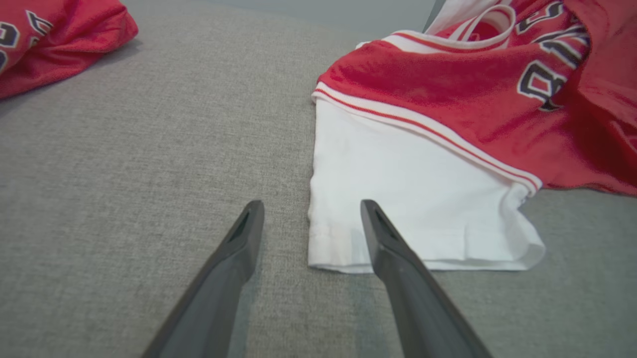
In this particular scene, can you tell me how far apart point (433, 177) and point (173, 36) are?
254mm

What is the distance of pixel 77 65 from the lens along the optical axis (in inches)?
6.35

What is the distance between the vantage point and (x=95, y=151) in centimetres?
12.7

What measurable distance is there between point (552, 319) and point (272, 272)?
5.62 inches

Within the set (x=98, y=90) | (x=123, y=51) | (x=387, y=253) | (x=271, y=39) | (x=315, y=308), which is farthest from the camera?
(x=271, y=39)

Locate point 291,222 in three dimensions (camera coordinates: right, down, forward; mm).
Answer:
(-14, 16, 122)

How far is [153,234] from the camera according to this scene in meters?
0.108

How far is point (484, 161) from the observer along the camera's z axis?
0.564 ft

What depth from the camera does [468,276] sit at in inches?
4.82

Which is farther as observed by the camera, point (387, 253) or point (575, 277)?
point (575, 277)

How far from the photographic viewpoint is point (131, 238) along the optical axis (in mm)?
105

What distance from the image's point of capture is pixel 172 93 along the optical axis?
16.3 centimetres

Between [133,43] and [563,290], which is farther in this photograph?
[133,43]

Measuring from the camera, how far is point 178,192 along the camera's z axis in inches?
4.77

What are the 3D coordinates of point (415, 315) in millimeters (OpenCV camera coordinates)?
(24, 32, 61)

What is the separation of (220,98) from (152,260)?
114mm

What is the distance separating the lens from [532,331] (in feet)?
0.368

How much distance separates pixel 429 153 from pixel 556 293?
10.7 cm

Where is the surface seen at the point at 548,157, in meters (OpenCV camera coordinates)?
(0.176, -0.025, 0.180)

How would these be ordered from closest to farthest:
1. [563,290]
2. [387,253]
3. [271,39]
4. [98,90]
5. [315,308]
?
[387,253], [315,308], [563,290], [98,90], [271,39]

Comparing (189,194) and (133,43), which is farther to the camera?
(133,43)

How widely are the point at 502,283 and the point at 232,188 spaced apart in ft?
0.489

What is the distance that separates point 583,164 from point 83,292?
324 mm
